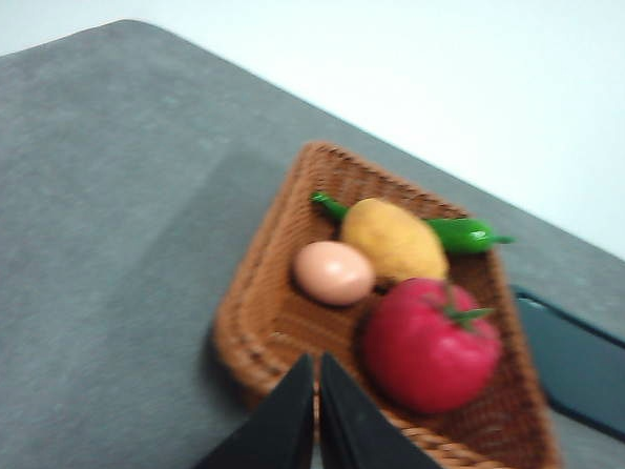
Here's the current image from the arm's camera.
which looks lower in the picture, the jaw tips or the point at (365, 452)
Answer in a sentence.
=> In the picture, the point at (365, 452) appears lower than the jaw tips.
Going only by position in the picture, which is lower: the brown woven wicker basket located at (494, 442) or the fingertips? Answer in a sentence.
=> The brown woven wicker basket located at (494, 442) is lower in the picture.
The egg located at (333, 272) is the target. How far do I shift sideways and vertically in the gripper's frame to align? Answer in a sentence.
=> The sideways and vertical offset from the gripper's axis to the egg located at (333, 272) is 0.010 m to the right and 0.056 m down.
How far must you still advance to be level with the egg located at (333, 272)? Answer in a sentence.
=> Along the tool axis, the egg located at (333, 272) sits beyond the tool tip by 0.195 m.
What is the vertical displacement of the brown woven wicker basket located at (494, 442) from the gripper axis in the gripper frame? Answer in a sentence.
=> To bring the jaws onto the brown woven wicker basket located at (494, 442) vertically in the wrist view, the gripper should travel 0.132 m down.
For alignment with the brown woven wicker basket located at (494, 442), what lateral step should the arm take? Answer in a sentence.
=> The off-center distance of the brown woven wicker basket located at (494, 442) from the gripper centerline is 0.103 m to the right.
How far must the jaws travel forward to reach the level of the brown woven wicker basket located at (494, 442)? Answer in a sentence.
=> The brown woven wicker basket located at (494, 442) lies ahead of the gripper tips, along the gripper axis, by 0.120 m.
